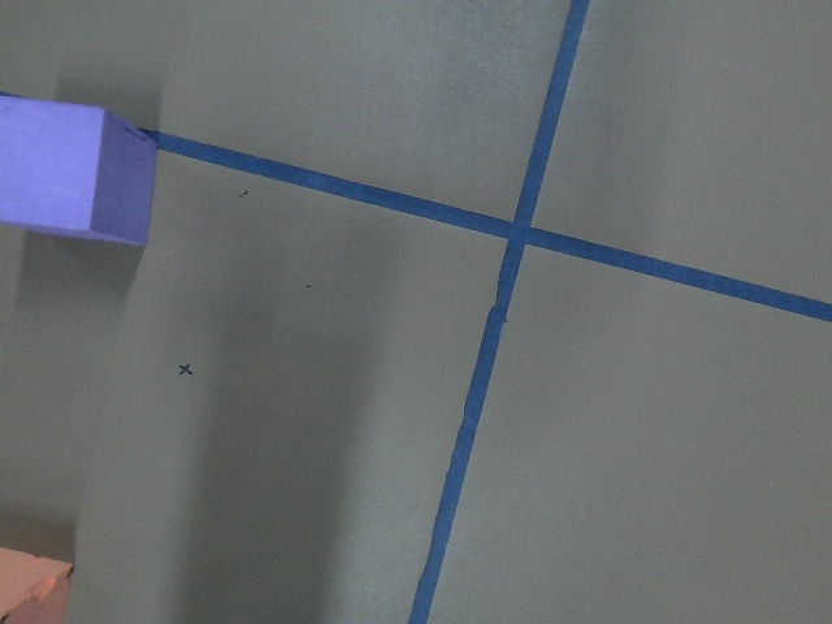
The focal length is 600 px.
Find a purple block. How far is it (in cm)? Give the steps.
Location: (76, 165)
Edges: (66, 234), (81, 105)
Apparent span = sqrt((81 - 66)**2 + (234 - 105)**2) = 130 px
Actual span ~ 6.2 cm
Depth = focal length * actual span / apparent span = 600 * 6.2 / 130 = 28.6 cm
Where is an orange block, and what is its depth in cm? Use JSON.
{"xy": [33, 581], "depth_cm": 31.7}
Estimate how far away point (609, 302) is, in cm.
34.8
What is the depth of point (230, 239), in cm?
34.5
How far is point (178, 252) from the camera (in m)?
0.345
